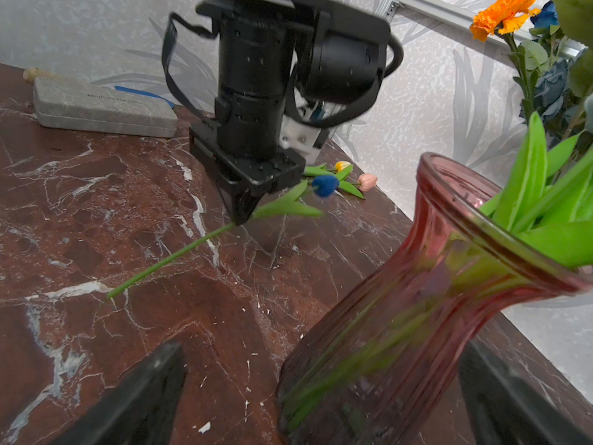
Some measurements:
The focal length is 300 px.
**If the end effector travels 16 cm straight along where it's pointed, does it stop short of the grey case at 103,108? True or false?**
True.

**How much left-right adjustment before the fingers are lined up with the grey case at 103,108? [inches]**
left by 11.1

